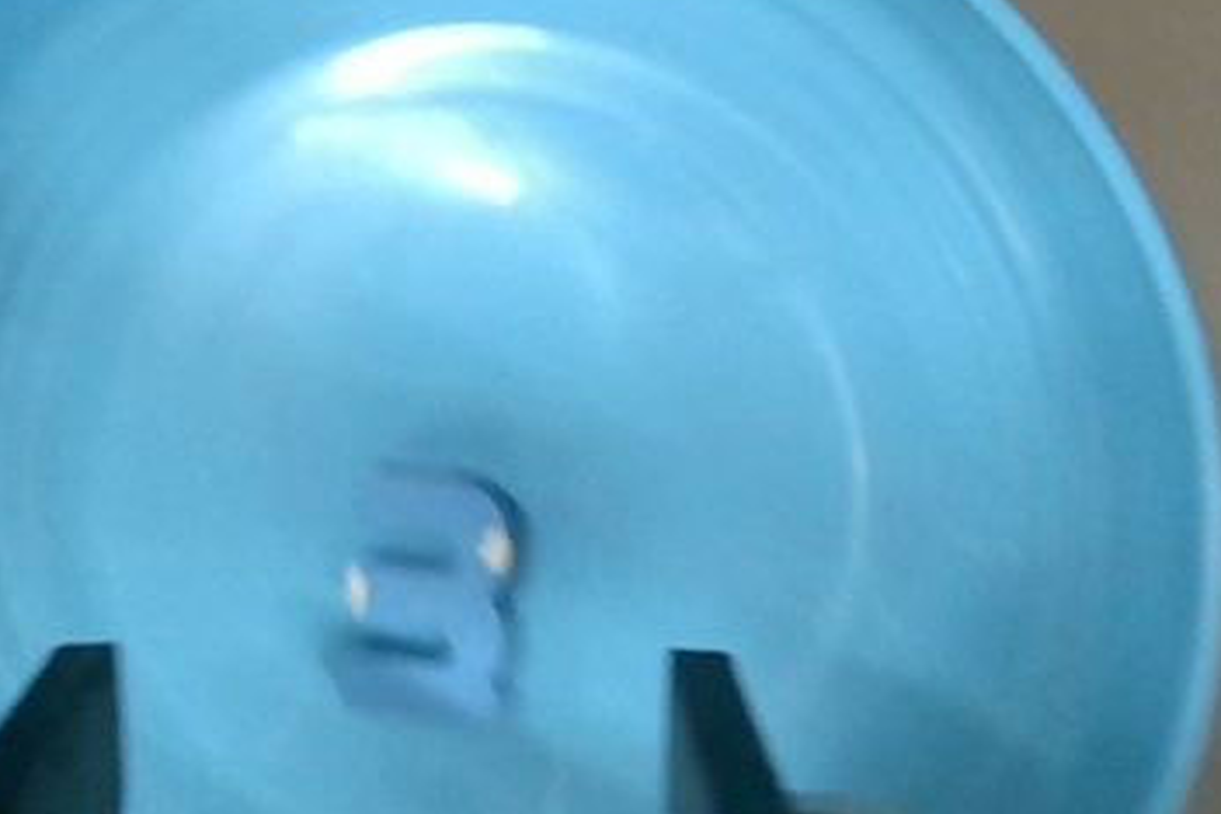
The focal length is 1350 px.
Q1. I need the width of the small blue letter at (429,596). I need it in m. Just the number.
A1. 0.024

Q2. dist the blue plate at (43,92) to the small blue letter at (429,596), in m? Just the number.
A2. 0.093

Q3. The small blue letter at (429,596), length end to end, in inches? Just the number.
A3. 1.4

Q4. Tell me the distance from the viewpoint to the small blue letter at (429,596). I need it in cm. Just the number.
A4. 19.6

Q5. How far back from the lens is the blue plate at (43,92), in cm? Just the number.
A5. 19.7

